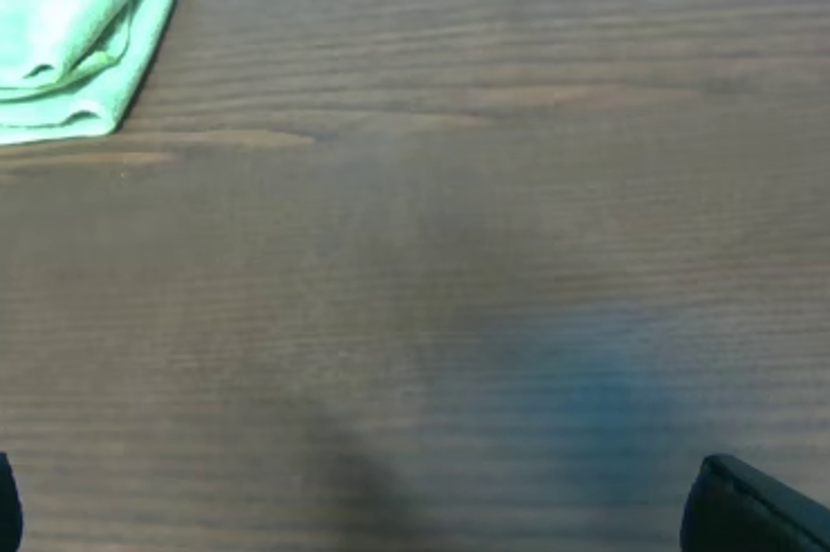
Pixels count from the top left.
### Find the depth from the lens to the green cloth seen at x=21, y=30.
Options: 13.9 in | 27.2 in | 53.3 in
13.9 in

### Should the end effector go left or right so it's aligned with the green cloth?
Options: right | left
left

